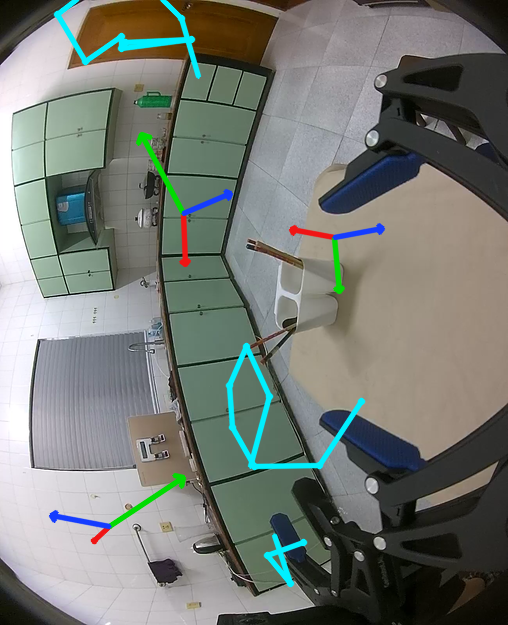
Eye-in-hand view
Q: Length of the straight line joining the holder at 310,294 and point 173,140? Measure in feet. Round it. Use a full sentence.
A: The segment joining the holder at 310,294 and point 173,140 has a length of 6 ft.
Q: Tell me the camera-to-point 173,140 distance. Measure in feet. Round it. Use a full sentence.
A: From the lens, point 173,140 is about 5 ft away.
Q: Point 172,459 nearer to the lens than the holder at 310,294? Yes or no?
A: no
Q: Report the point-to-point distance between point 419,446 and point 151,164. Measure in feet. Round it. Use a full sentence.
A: The 3D distance between point 419,446 and point 151,164 comes to 8 ft.
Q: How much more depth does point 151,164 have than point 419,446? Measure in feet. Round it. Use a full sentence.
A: The camera's distance to point 151,164 is greater than its distance to point 419,446 by 5 ft.
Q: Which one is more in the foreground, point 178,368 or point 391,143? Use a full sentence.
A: Comparing point 178,368 and point 391,143, the smaller distance from the camera belongs to point 391,143.
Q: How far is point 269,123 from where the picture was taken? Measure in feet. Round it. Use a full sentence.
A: Point 269,123 appears at a camera distance of 5 ft.
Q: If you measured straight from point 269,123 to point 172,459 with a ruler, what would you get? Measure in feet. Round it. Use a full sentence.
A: The straight-line distance between point 269,123 and point 172,459 is 9 ft.
